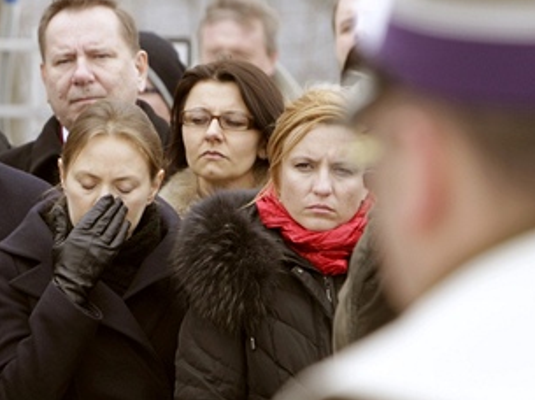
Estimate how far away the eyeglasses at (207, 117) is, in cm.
1171.7
